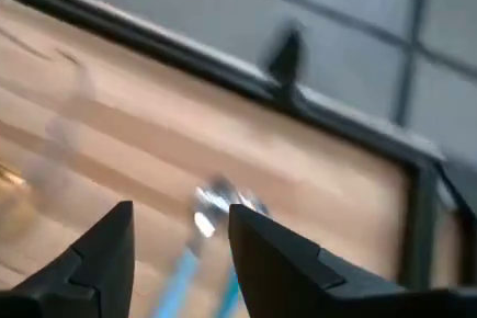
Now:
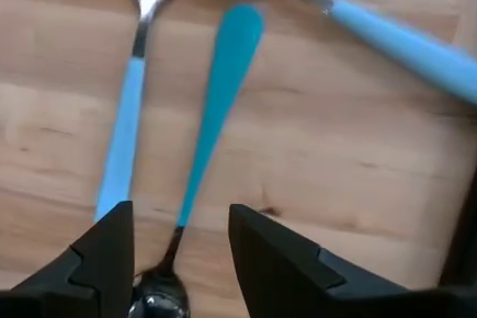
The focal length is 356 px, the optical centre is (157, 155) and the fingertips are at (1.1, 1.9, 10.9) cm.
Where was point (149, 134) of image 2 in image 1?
[192, 301]
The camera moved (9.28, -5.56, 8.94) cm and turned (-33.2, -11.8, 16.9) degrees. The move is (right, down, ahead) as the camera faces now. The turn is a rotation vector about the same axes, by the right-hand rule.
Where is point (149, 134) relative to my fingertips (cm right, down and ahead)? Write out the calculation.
Same point in image 1: (192, 301)
Lens distortion: small
Corrected for the turn = (192, 301) rotated by (33.2, 11.8, -16.9) degrees = (277, 63)
Disparity in x = 277 - 149 = 128 px
Pixels from centre = 277 - 157 = 120 px
Depth = (focal length * move right - pixels from centre * move ahead) / disparity = (356 * 9.28 - 120 * 8.94) / 128 = (3303.68 - 1072.8) / 128 = 2230.88 / 128 = 17.4 cm
Right of the camera = (x - centre x) * depth / focal length = (149 - 157) * 17.4 / 356 = -0.4 cm
Down from the camera = (y - centre y) * depth / focal length = (134 - 155) * 17.4 / 356 = -1.0 cm
From the fingertips = (right, down, depth) - fingertips = (-0.4, -1.0, 17.4) - (1.1, 1.9, 10.9) = (-1.5, -2.9, 6.5) cm
Between the fingers? no
